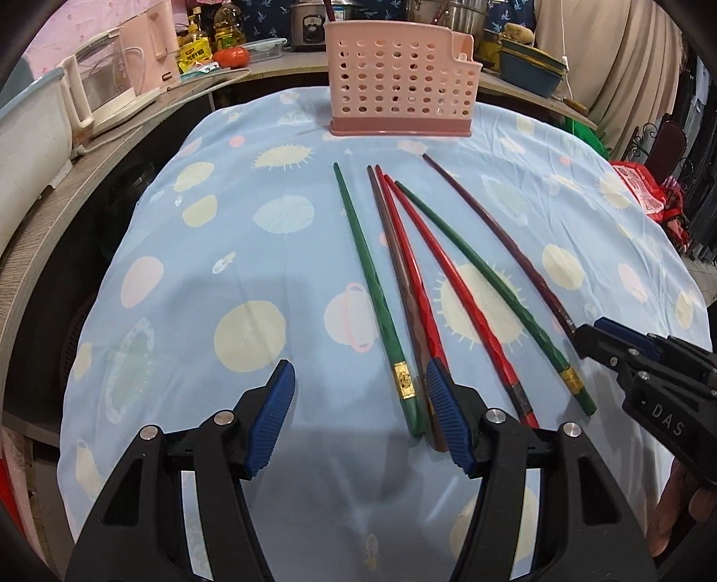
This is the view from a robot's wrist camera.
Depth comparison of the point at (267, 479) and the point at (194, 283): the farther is the point at (194, 283).
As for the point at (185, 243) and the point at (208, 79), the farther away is the point at (208, 79).
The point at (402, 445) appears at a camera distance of 4.6 in.
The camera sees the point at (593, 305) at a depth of 6.3 in.
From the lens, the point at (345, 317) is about 6.3 in away.
